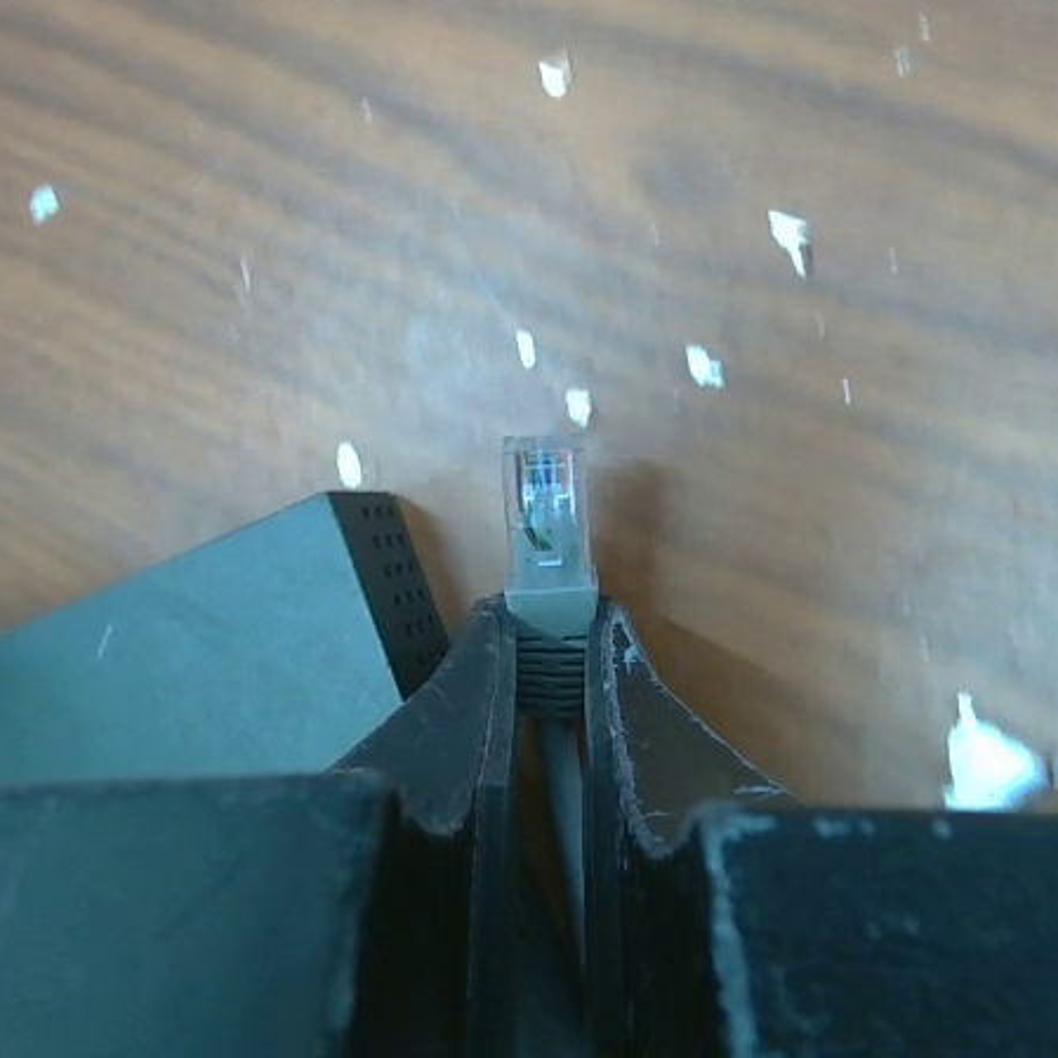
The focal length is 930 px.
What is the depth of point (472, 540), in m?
0.158
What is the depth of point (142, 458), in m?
0.174
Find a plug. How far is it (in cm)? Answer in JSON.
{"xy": [545, 514], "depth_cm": 12.5}
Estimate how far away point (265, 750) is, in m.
0.139
